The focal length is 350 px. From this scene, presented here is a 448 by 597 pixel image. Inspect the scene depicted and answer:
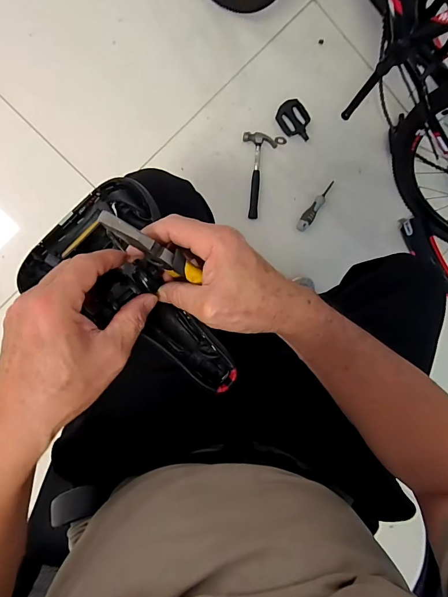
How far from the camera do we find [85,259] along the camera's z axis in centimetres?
26.1

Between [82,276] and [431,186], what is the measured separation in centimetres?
101.8

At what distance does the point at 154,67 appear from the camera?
0.92 meters

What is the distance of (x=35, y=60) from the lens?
87.3 centimetres

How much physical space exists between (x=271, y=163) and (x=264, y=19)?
15.52 inches

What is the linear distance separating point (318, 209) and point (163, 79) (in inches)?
21.31

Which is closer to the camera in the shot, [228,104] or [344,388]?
[344,388]

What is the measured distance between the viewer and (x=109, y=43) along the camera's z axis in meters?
0.90

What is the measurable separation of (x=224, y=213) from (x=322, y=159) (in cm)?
31.3

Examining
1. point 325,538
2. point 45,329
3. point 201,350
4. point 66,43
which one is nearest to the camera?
point 45,329

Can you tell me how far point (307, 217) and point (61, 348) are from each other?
856mm

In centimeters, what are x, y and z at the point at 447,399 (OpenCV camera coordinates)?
(19.5, 8.8, 30.4)

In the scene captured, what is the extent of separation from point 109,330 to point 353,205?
1057mm

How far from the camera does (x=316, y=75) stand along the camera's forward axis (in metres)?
0.94

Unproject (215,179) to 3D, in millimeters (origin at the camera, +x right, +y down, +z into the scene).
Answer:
(-25, -328, 956)

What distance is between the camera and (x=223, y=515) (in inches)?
11.10

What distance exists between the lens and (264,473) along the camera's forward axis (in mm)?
321

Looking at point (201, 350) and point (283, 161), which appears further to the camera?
point (283, 161)

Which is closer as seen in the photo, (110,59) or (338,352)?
(338,352)

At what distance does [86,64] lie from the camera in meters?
0.89

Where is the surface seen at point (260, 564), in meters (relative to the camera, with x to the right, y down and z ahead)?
(0.027, 0.196, 0.256)

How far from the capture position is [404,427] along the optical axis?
28.3cm

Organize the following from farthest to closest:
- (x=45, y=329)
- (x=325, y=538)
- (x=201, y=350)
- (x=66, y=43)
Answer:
(x=66, y=43) → (x=201, y=350) → (x=325, y=538) → (x=45, y=329)
